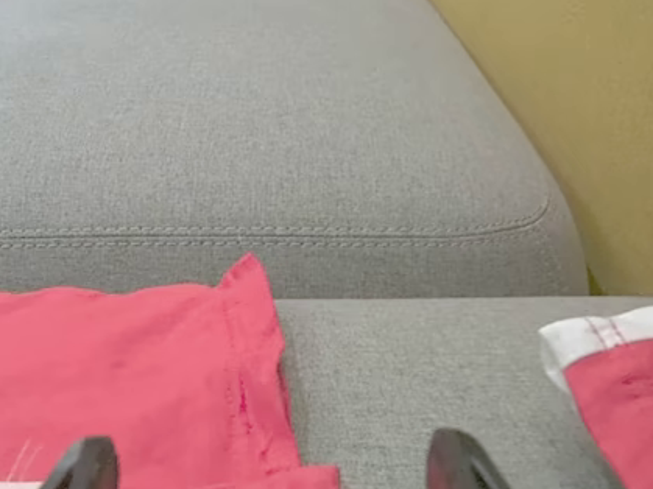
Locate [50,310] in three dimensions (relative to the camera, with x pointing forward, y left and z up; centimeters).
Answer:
(25.7, 9.4, -2.2)

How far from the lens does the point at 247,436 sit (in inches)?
7.36

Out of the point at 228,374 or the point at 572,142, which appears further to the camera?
the point at 572,142

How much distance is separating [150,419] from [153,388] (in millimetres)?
16

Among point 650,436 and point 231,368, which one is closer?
point 650,436

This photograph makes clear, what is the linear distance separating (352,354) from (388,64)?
0.414m

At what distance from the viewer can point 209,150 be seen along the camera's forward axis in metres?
0.460

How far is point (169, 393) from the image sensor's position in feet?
0.676

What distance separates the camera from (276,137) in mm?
475

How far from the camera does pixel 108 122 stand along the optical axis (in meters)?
0.487

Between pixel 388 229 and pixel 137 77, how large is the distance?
23.6cm

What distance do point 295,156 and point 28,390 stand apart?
27.1 centimetres

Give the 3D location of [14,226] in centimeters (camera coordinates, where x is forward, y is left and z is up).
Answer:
(41.2, 16.9, 1.0)

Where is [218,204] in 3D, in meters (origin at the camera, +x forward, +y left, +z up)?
(0.424, 0.059, 0.021)

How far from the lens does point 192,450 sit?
0.184 metres

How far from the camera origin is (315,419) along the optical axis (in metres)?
0.206

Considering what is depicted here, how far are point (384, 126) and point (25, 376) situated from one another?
0.325 metres

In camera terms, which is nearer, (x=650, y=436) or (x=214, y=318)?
(x=650, y=436)

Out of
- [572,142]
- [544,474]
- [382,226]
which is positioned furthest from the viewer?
[572,142]

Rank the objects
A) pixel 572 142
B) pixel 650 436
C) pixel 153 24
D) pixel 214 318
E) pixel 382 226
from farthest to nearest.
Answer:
1. pixel 153 24
2. pixel 572 142
3. pixel 382 226
4. pixel 214 318
5. pixel 650 436

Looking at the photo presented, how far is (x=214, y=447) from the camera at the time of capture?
185 mm

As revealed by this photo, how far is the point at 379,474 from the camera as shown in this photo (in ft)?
0.609

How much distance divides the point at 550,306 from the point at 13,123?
1.139 ft
